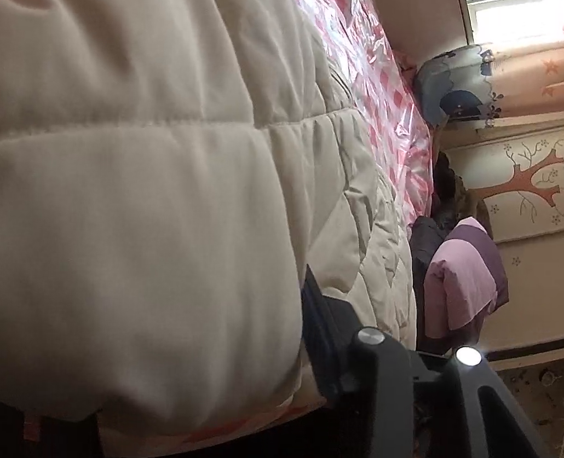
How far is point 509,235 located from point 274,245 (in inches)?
77.32

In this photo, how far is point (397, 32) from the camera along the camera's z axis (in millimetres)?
1248

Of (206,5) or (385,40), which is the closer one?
(206,5)

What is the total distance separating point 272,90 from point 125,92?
5.5 centimetres

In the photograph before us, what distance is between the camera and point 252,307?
80mm

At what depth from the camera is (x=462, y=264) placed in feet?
2.50

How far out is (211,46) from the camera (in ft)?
0.26

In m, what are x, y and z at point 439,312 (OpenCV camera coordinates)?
(0.402, 0.216, 0.769)

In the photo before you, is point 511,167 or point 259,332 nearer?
point 259,332

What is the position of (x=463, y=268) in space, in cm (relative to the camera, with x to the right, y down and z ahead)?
(45.5, 10.9, 75.2)

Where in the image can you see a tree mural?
(539, 180)

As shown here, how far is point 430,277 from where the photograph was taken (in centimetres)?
77.9

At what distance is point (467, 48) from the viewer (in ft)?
3.94

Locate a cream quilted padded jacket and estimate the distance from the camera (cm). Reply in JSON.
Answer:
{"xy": [95, 164], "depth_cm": 4.9}

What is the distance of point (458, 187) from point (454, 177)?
2.25 inches

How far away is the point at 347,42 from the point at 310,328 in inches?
29.74

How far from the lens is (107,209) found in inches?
1.98

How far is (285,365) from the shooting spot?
0.09 m

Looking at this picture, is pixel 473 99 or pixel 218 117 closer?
pixel 218 117
